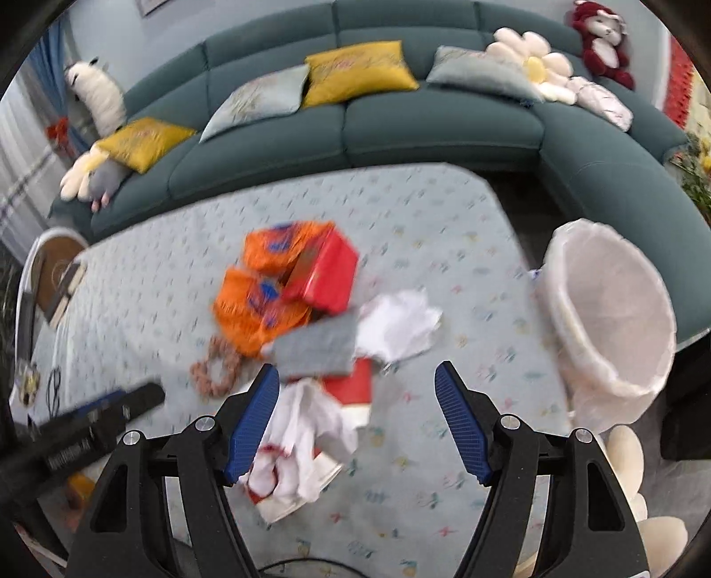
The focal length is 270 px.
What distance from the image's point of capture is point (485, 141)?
71.6cm

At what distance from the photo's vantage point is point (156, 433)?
0.814 ft

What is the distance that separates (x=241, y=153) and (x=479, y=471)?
1.003m

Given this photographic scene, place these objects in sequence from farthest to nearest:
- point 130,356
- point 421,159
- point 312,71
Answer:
point 312,71, point 421,159, point 130,356

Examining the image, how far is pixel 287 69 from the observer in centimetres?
89.3

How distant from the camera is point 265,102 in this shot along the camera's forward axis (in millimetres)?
784

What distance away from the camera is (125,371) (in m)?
0.304

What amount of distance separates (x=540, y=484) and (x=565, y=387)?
10.6 centimetres

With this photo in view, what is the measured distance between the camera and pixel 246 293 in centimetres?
33.3

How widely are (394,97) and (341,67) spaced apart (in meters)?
0.274

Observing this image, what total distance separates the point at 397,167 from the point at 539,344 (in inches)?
14.73

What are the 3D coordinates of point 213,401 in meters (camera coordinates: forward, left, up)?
(0.267, 0.163, -0.115)

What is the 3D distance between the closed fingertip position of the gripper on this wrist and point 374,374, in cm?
14.1

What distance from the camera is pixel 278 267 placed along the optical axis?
0.336m

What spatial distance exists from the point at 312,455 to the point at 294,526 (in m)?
0.089

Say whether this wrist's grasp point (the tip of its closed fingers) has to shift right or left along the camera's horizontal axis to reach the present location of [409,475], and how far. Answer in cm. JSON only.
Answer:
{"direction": "right", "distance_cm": 4.5}

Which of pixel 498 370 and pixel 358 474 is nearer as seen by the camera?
pixel 358 474

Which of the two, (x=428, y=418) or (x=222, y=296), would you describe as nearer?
(x=428, y=418)

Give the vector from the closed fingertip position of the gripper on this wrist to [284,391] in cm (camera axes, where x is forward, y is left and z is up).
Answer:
(9.1, 6.3, -4.2)

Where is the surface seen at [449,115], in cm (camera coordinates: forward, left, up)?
(69.6, -29.3, 58.3)

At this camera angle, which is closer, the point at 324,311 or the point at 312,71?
the point at 324,311

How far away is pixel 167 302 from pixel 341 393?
33.2 cm

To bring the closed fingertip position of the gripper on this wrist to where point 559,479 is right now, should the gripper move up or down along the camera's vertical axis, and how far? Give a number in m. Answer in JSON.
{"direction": "down", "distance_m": 0.022}

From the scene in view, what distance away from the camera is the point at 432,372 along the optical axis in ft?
0.838

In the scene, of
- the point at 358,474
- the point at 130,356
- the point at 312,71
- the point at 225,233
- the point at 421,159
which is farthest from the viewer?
the point at 312,71

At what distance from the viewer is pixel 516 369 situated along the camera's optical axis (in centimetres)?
23.9

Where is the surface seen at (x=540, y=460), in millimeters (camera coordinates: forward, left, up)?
(62, -58, -51)
